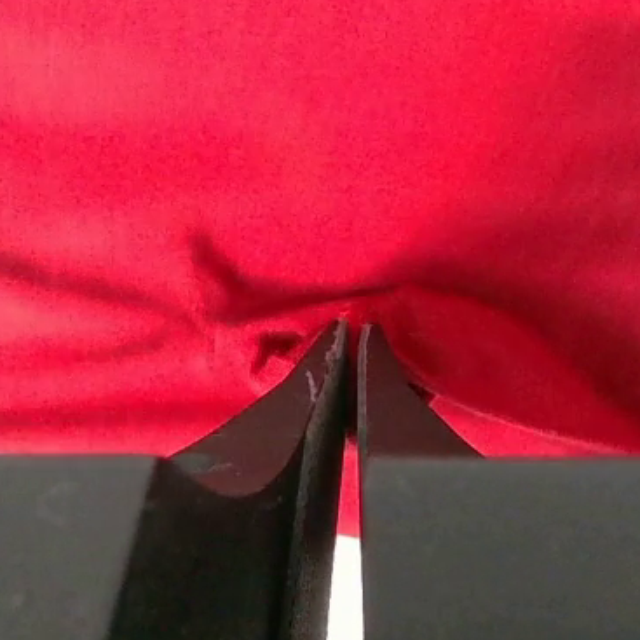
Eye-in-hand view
how far forward must the claw go to be level with the cloth near (367, 63)
A) 0.021m
B) 0.007m
C) 0.012m
D) 0.037m
D
